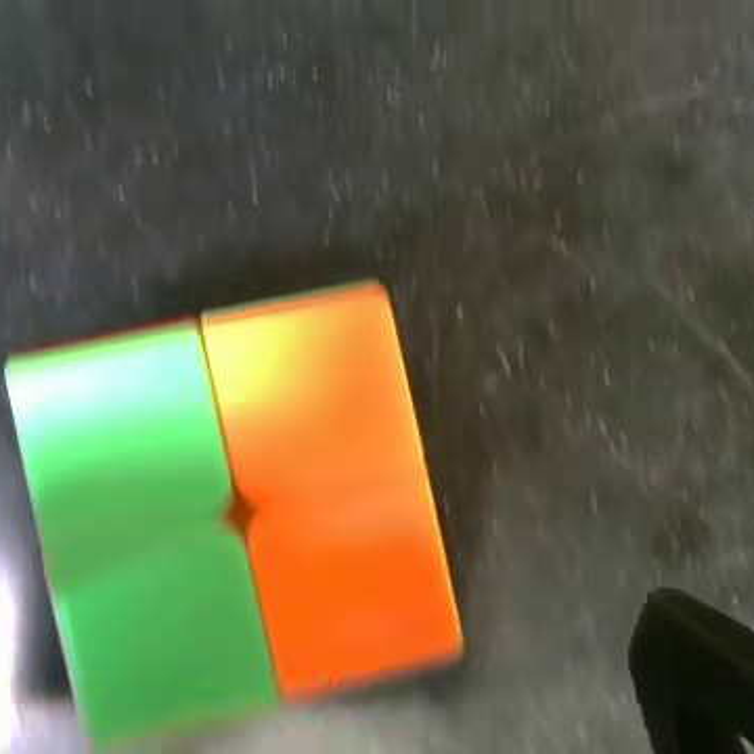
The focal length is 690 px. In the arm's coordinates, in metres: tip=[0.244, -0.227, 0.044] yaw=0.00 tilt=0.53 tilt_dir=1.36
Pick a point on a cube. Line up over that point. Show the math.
Cube: pixel (227, 514)
Where the gripper would land: (302, 575)
Gap right in the image: about -0.012 m
Gap up in the image: about 0.010 m
Image right, in the arm's axes = (cos(yaw), sin(yaw)) = (cos(0.00), sin(0.00)) = (1.000, 0.000)
Image up, in the arm's axes = (-sin(yaw), cos(yaw)) = (0.000, 1.000)
Move = gap right * image right + gap up * image up = -0.012 * (1.000, 0.000) + 0.010 * (0.000, 1.000) = (-0.012, 0.010) m
Goal = tip + move = (0.244, -0.227) + (-0.012, 0.010) = (0.232, -0.217) m
Length of the move = sqrt((-0.012)^2 + 0.010^2) = 0.016 m
Already lined up (within 0.02 m)? 0.016 < 0.02, so yes
